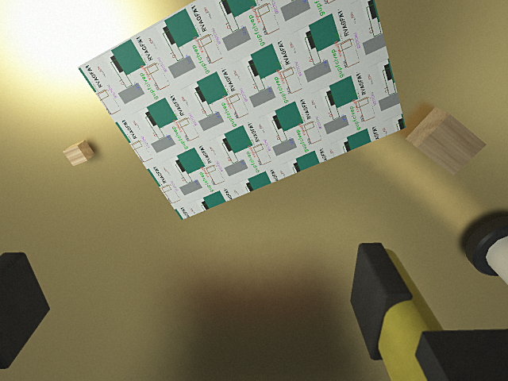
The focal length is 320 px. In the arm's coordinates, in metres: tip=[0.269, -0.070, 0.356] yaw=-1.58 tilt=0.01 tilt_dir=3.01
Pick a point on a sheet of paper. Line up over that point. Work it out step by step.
Sheet of paper: at (248, 93)
Spot straight below the gripper: (236, 89)
Offset right in the picture ~ 0.012 m
Offset up in the picture ~ -0.004 m
Picture right, in the arm's axes = (cos(yaw), sin(yaw)) = (cos(-1.58), sin(-1.58)) = (-0.009, -1.000)
Picture up, in the arm's axes = (-sin(yaw), cos(yaw)) = (1.000, -0.009)
Move = offset right * picture right + offset up * picture up = 0.012 * (-0.009, -1.000) + (-0.004) * (1.000, -0.009) = (-0.004, -0.012) m
Goal = tip + move = (0.269, -0.070) + (-0.004, -0.012) = (0.265, -0.082) m
Length of the move = sqrt((-0.004)**2 + (-0.012)**2) = 0.013 m
Lined up before moving (within 0.02 m)? 0.013 < 0.02, so yes
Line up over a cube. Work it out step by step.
Cube: at (78, 152)
Spot straight below the gripper: (236, 89)
Offset right in the picture ~ -0.178 m
Offset up in the picture ~ -0.060 m
Picture right, in the arm's axes = (cos(yaw), sin(yaw)) = (cos(-1.58), sin(-1.58)) = (-0.009, -1.000)
Picture up, in the arm's axes = (-sin(yaw), cos(yaw)) = (1.000, -0.009)
Move = offset right * picture right + offset up * picture up = -0.178 * (-0.009, -1.000) + (-0.060) * (1.000, -0.009) = (-0.058, 0.179) m
Goal = tip + move = (0.269, -0.070) + (-0.058, 0.179) = (0.211, 0.109) m
Length of the move = sqrt((-0.058)**2 + 0.179**2) = 0.188 m
Lined up before moving (within 0.02 m)? 0.188 >= 0.02, so no
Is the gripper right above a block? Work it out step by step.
Block: at (445, 140)
Spot straight below the gripper: (236, 89)
Offset right in the picture ~ 0.223 m
Offset up in the picture ~ -0.055 m
Picture right, in the arm's axes = (cos(yaw), sin(yaw)) = (cos(-1.58), sin(-1.58)) = (-0.009, -1.000)
Picture up, in the arm's axes = (-sin(yaw), cos(yaw)) = (1.000, -0.009)
Move = offset right * picture right + offset up * picture up = 0.223 * (-0.009, -1.000) + (-0.055) * (1.000, -0.009) = (-0.057, -0.223) m
Goal = tip + move = (0.269, -0.070) + (-0.057, -0.223) = (0.212, -0.293) m
Length of the move = sqrt((-0.057)**2 + (-0.223)**2) = 0.230 m
Lined up (within 0.02 m)? 0.230 >= 0.02, so no
